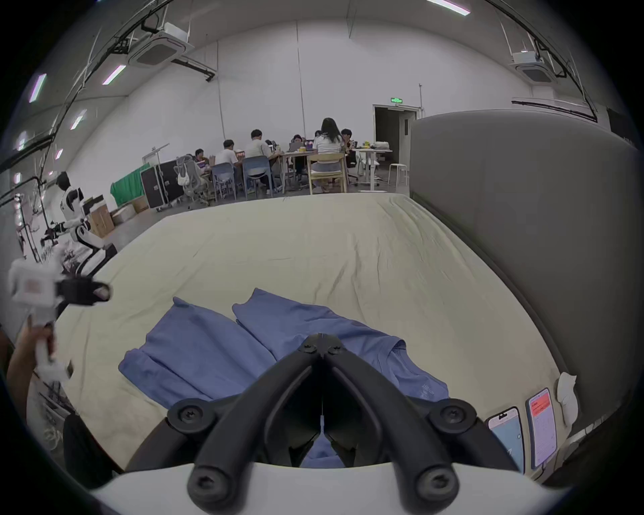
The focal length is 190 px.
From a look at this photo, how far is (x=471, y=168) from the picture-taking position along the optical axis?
0.496m

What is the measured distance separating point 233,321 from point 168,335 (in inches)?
6.85

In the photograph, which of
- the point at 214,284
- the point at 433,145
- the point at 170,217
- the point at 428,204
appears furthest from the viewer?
the point at 170,217

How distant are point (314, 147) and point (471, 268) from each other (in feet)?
8.662

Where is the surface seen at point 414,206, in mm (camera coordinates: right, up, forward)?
(510, 284, 947)

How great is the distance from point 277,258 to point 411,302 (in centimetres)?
41.2

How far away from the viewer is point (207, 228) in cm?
89.0

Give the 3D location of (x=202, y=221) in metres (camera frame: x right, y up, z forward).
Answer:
(-0.736, 0.227, 1.015)

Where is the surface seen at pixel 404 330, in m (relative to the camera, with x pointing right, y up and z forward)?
(0.164, -0.144, 0.341)

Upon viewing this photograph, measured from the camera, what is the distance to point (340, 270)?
1.715 ft

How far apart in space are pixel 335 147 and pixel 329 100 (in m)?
3.571

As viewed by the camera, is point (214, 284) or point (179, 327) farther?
point (214, 284)

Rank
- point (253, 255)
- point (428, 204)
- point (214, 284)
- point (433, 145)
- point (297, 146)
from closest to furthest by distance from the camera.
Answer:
point (214, 284)
point (253, 255)
point (433, 145)
point (428, 204)
point (297, 146)

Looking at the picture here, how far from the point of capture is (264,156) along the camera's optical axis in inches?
104.92

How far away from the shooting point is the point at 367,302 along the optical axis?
0.416 meters

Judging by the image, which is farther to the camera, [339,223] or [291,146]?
[291,146]

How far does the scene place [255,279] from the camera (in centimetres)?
51.2

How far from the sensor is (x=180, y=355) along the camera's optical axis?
0.286m

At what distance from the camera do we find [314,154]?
255.1 cm

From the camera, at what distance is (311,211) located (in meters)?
0.947

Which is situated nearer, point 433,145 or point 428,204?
point 433,145

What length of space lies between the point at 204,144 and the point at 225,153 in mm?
3438

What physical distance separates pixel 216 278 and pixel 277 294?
225 millimetres
